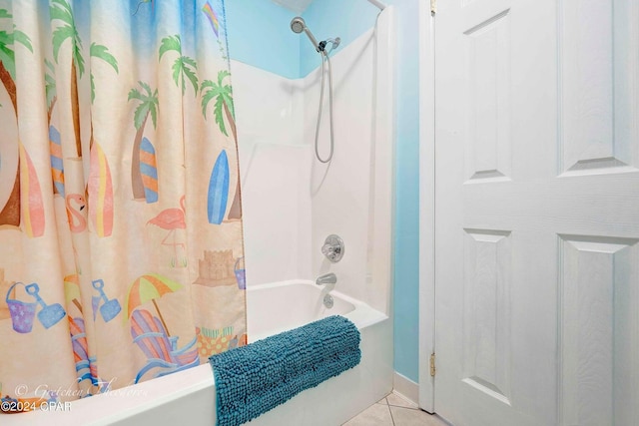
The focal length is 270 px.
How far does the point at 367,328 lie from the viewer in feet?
3.53

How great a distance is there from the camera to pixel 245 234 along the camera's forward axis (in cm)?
153

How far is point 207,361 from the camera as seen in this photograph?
82cm

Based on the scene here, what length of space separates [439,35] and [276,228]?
1249mm

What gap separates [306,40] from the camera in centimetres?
177

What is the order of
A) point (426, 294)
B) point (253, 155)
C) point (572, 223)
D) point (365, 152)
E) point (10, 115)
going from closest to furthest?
point (10, 115), point (572, 223), point (426, 294), point (365, 152), point (253, 155)

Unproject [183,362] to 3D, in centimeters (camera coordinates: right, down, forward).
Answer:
(-40, 44, 77)

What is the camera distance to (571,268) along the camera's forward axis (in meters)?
0.74

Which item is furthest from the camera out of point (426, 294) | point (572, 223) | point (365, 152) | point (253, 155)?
point (253, 155)

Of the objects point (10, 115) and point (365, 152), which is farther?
point (365, 152)

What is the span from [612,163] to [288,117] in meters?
1.53

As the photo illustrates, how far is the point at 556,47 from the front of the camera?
0.75 m

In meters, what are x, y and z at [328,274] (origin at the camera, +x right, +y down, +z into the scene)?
(0.05, 0.34, 1.44)

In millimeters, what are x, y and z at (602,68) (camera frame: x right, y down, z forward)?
(724, -371, 680)

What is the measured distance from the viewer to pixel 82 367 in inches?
27.7

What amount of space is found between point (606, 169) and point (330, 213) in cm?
110

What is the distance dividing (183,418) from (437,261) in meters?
0.94

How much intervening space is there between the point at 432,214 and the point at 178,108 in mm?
953

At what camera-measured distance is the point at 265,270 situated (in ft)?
5.25

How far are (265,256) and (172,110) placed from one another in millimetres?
1025

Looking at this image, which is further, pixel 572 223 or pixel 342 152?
pixel 342 152

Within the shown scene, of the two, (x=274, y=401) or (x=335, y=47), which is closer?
(x=274, y=401)

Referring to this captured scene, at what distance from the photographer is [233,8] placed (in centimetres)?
157
